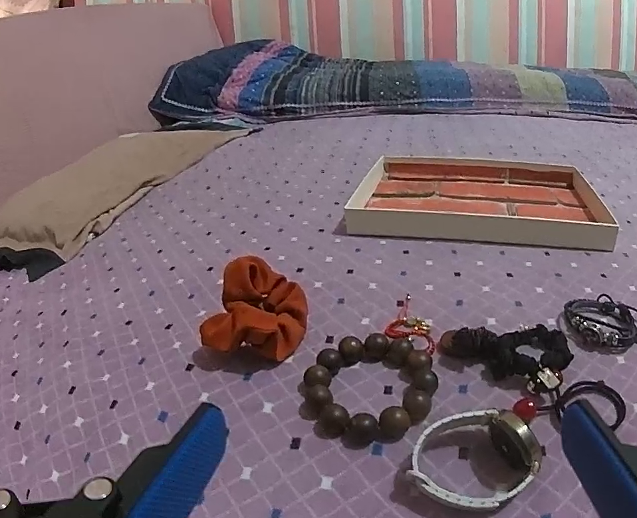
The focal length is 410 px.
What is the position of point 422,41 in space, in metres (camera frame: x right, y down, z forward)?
(0.441, -1.020, 1.673)

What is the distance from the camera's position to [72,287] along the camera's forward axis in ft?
1.56

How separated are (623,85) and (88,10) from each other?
6.173 feet

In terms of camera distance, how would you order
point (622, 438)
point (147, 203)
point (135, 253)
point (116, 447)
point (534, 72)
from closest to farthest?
point (622, 438), point (116, 447), point (135, 253), point (147, 203), point (534, 72)

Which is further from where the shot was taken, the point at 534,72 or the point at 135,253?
the point at 534,72

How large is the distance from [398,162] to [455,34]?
53.82 inches

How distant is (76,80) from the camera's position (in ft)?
3.33

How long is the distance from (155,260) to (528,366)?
44.9 cm

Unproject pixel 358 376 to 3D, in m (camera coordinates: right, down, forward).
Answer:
(0.028, 0.087, 0.295)

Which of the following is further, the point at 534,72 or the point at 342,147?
the point at 534,72

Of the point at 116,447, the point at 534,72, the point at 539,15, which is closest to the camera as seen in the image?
the point at 116,447

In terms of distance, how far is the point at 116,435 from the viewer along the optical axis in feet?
0.87

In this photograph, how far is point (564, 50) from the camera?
150.5 centimetres

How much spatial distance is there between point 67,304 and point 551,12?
2070 mm

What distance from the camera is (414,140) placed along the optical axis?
899 millimetres

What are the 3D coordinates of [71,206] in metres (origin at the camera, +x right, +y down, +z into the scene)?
(-0.486, -0.106, 0.690)

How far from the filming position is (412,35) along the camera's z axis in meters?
1.67

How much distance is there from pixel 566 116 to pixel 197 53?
4.979 ft

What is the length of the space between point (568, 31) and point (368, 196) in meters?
1.69

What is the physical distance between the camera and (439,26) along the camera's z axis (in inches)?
63.68

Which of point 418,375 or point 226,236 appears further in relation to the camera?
point 226,236

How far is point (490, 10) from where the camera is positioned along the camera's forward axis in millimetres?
1517

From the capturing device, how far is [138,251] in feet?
1.80
